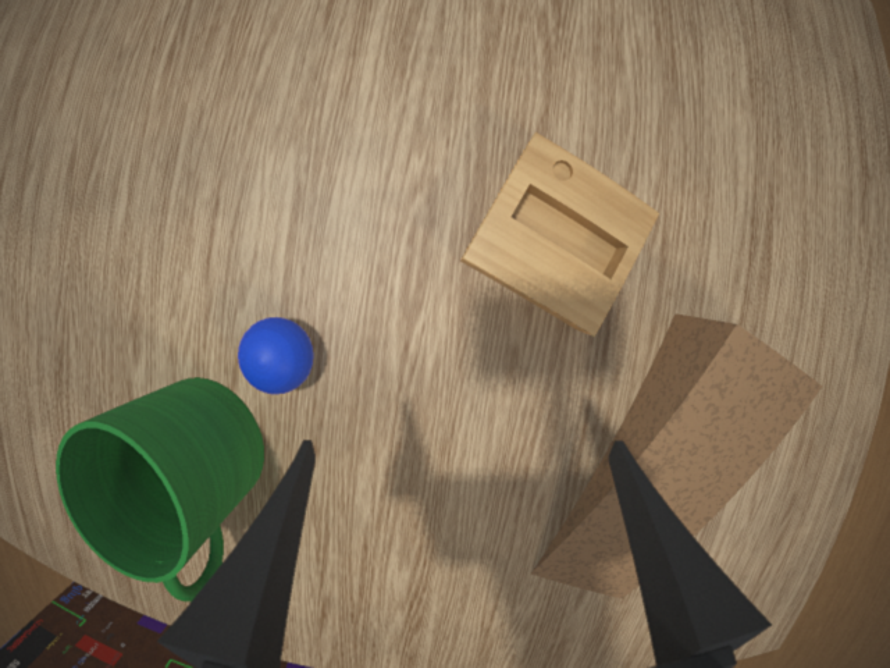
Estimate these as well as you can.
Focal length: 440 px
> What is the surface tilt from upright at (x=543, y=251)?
~90°.
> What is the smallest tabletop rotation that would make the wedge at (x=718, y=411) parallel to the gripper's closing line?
~66°.
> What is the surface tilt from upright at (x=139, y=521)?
~0°.
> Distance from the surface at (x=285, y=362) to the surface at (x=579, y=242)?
~17 centimetres.
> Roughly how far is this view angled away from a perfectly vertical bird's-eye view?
~7°.
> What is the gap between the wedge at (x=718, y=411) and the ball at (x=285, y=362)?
~18 centimetres.
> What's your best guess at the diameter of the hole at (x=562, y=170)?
~1 centimetre.
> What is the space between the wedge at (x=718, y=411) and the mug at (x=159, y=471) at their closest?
~19 centimetres.
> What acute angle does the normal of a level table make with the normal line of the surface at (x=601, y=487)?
~89°.
